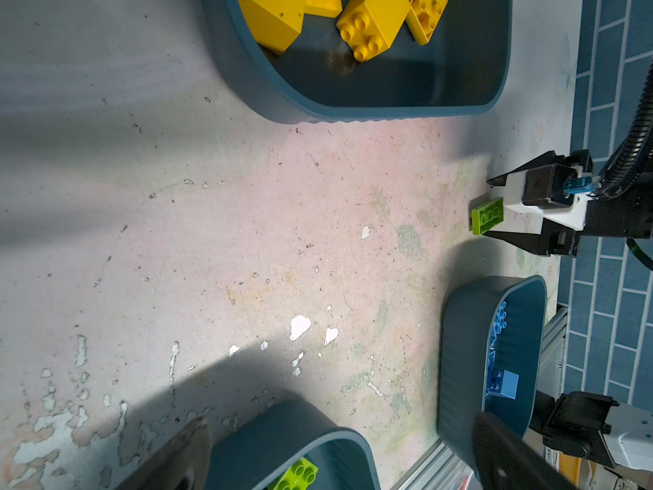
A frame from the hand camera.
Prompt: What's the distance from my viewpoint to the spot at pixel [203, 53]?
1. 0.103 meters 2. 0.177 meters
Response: 2

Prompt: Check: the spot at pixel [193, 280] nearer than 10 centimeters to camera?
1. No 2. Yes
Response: 1

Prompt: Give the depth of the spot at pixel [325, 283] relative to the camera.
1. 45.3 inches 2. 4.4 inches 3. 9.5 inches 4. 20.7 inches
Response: 3

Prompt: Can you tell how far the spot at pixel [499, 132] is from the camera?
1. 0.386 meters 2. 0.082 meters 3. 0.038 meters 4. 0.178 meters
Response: 1

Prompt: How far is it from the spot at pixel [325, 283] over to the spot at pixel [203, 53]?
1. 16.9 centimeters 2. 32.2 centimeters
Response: 1

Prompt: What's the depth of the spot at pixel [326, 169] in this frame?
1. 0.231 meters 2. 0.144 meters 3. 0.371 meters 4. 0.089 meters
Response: 1

